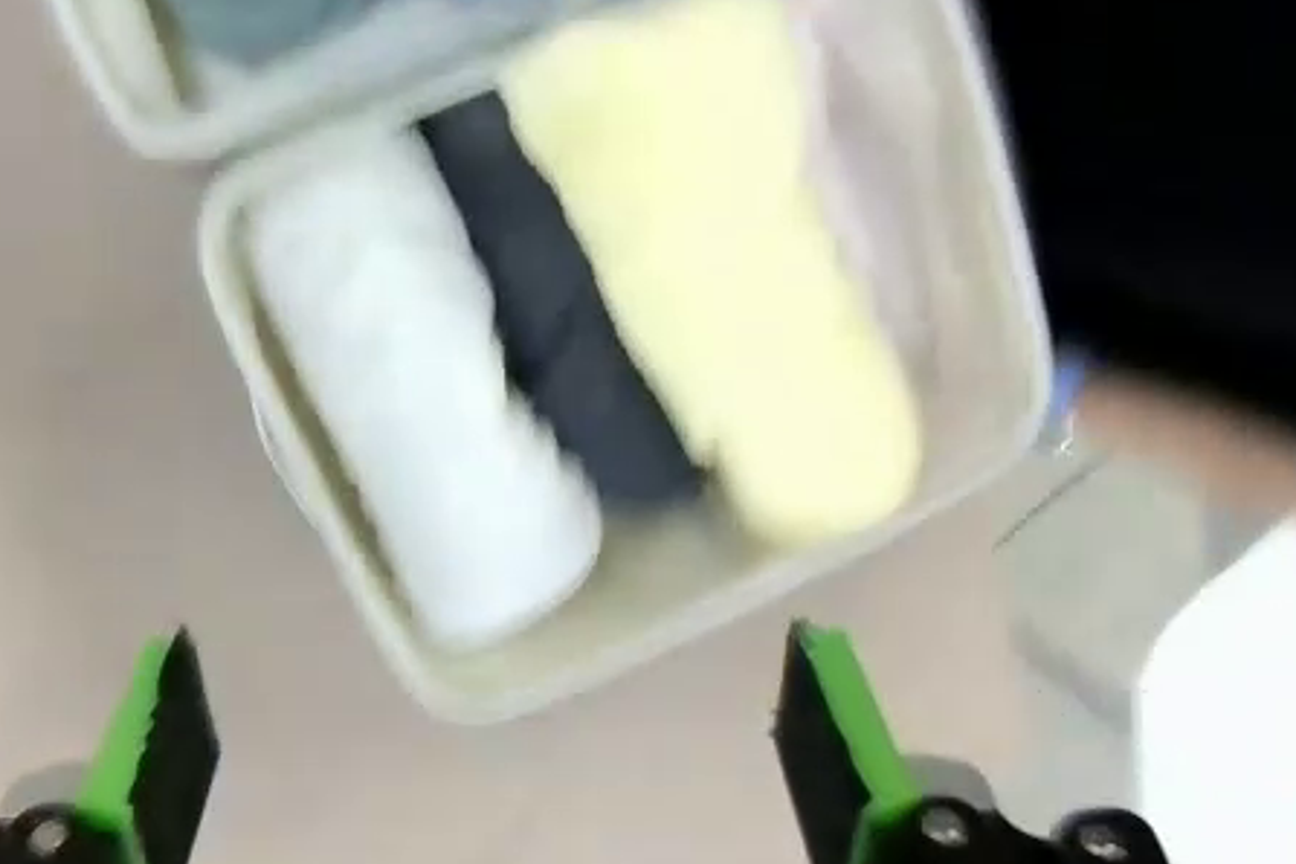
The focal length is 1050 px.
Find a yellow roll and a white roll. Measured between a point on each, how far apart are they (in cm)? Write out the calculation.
Yellow roll: at (662, 120), depth: about 32.4 cm
White roll: at (372, 279), depth: about 36.0 cm
Offset in the image plane: about 10.7 cm
Depth offset = 36.0 - 32.4 = 3.6 cm
Total distance = sqrt(offset in the image plane^2 + depth offset^2) = sqrt(10.7^2 + 3.6^2) = 11.3 cm
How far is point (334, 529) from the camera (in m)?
0.348
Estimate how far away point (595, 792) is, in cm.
55.2
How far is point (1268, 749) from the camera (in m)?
0.750
